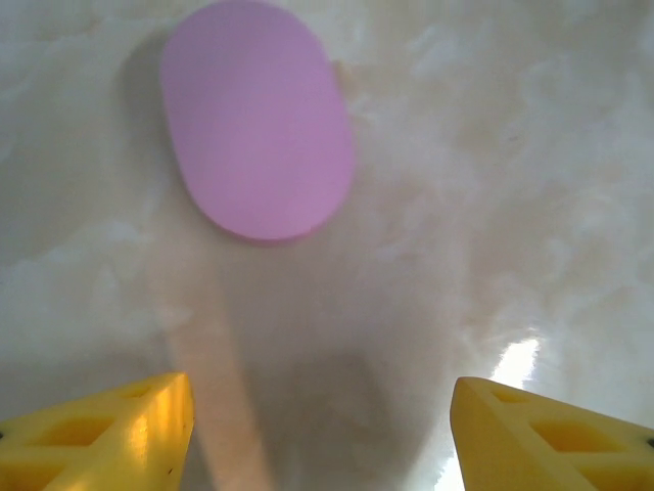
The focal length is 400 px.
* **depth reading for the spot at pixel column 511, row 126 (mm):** 128
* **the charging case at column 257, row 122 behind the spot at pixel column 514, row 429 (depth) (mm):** 25
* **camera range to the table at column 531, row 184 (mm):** 126
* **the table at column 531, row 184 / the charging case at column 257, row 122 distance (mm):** 89
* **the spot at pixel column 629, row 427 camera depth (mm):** 65
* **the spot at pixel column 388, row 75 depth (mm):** 124
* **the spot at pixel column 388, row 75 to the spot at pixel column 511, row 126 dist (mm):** 43
